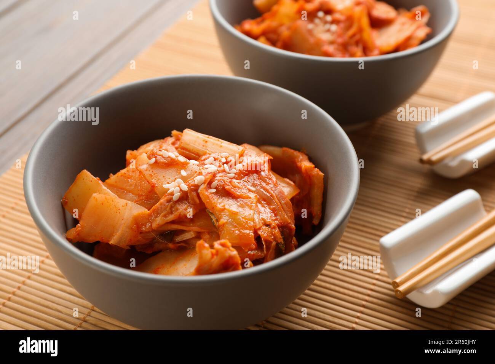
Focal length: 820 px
(1) What is the depth value of the bowl rim at <186, 280>?
Solution: 11.3 inches
(2) What is the depth value of the point at <316, 214>?
Solution: 13.8 inches
(3) What is the depth value of the point at <38, 176>?
Solution: 13.0 inches
(4) What is the depth value of the point at <320, 173>?
Solution: 13.9 inches
